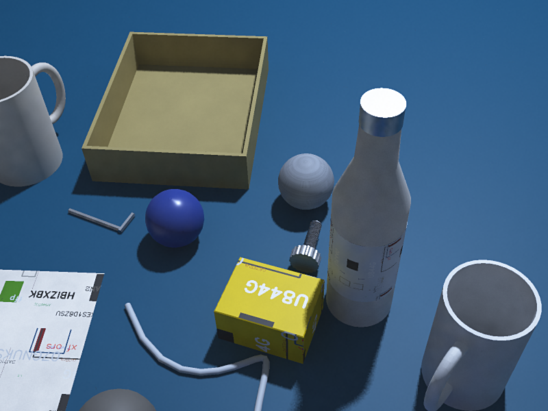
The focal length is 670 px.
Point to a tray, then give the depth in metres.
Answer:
(181, 111), 0.790 metres

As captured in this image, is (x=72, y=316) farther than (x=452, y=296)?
Yes

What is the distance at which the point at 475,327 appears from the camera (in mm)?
563

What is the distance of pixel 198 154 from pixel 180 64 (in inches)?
8.62

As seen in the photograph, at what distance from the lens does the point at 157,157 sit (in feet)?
2.24

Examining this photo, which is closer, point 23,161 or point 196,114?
point 23,161

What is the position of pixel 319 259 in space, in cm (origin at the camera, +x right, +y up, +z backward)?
(4.3, -5.1, -62.2)

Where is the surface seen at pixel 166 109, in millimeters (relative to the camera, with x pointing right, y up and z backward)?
(-128, 114, -793)

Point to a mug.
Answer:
(481,356)

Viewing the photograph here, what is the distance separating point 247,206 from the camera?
691 millimetres

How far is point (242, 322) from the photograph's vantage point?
1.811ft

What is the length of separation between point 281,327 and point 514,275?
18.5cm

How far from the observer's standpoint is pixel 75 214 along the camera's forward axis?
686 millimetres

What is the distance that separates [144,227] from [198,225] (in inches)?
2.91

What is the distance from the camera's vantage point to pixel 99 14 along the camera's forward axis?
939 millimetres

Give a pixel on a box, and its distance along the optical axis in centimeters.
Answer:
[270,309], 55.4 centimeters

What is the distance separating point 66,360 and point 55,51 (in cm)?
47.0

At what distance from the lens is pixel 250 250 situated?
65.3cm

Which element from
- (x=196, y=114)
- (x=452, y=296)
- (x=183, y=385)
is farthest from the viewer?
(x=196, y=114)

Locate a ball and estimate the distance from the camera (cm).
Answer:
(305, 181), 64.5 cm

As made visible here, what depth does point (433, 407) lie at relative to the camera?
488 mm
